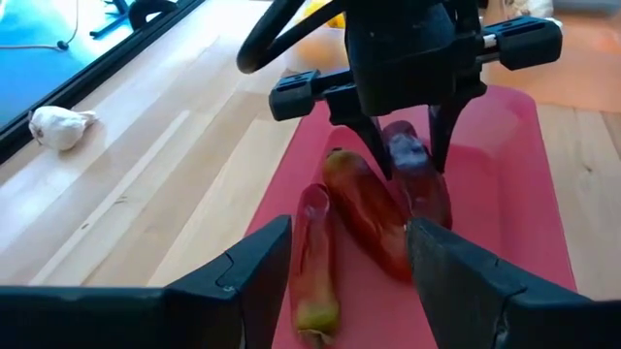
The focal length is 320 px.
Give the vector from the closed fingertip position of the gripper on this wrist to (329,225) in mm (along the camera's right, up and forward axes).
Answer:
(2, -18, 133)

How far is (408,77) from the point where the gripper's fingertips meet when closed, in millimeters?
87

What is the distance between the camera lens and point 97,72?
43.5 centimetres

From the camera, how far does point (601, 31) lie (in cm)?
45.3

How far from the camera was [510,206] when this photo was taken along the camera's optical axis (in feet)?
0.856

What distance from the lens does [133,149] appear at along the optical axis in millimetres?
347

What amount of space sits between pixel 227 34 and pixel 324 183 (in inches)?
13.96

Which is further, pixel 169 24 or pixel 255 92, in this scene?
pixel 169 24

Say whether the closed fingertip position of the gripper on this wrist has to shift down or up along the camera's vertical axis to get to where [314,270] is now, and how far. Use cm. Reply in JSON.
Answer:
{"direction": "down", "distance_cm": 4.5}

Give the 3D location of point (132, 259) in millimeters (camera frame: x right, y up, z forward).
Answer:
(-153, -69, 263)

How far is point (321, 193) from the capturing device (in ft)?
0.870

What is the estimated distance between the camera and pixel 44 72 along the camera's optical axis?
7.031 ft

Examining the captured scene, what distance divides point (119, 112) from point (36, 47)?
9.389 ft

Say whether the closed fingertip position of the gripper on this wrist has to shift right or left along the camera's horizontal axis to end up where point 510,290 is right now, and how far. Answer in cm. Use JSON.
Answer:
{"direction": "right", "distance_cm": 2.8}

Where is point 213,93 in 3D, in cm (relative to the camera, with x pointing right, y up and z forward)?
(-12.9, 10.9, 40.7)

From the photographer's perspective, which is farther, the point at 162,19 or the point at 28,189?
the point at 162,19

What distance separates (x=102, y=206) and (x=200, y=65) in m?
0.248

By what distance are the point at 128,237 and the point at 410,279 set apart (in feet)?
0.883

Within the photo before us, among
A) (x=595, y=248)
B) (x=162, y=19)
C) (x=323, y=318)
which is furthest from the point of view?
(x=162, y=19)

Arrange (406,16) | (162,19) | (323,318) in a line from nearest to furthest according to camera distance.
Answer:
(406,16), (323,318), (162,19)

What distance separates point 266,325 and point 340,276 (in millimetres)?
171

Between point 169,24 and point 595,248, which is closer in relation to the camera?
point 595,248

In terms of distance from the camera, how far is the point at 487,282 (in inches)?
2.47

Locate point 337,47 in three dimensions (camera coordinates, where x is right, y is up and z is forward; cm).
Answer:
(2.9, 16.1, 38.5)

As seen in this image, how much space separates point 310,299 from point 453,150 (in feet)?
0.713

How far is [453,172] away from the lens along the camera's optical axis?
0.306 metres

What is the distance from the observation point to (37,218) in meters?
0.294
